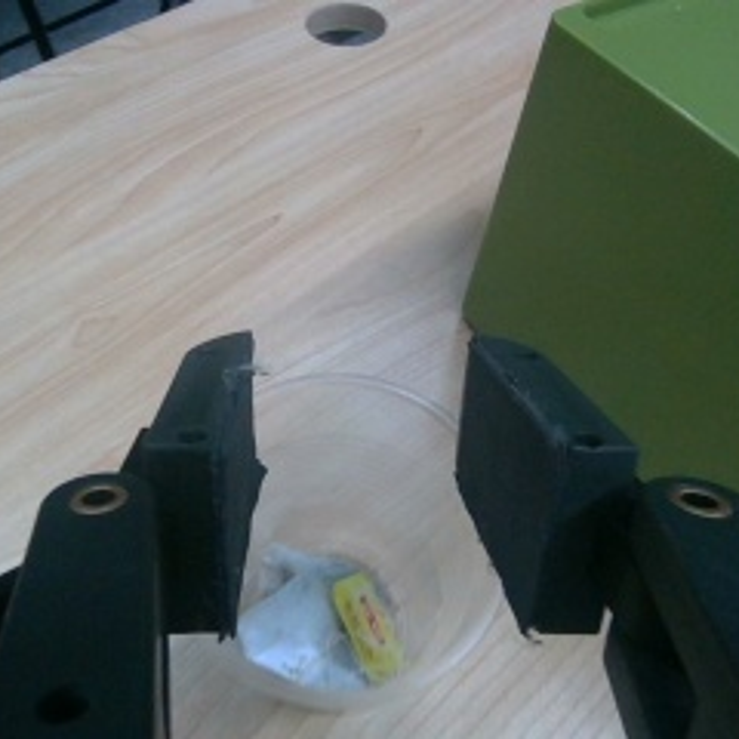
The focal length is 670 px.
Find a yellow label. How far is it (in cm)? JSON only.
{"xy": [367, 623], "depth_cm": 21.1}
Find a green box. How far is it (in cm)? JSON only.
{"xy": [718, 250], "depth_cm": 15.8}
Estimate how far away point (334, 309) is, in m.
0.285
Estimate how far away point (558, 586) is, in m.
0.080
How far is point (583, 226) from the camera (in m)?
0.196
